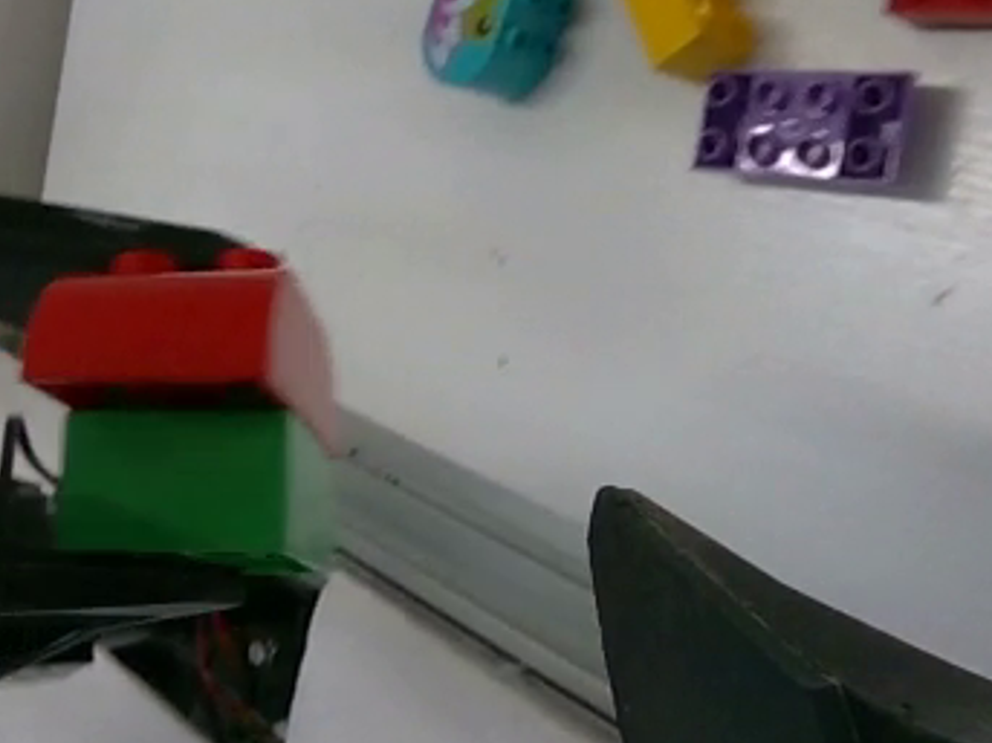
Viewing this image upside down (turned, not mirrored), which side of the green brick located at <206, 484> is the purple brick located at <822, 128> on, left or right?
left
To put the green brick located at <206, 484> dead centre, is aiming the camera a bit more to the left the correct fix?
yes
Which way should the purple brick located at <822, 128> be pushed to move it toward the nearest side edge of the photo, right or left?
right
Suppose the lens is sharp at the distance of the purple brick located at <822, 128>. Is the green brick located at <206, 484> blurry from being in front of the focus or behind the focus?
in front of the focus
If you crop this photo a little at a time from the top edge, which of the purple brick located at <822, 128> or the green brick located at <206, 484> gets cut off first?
the purple brick
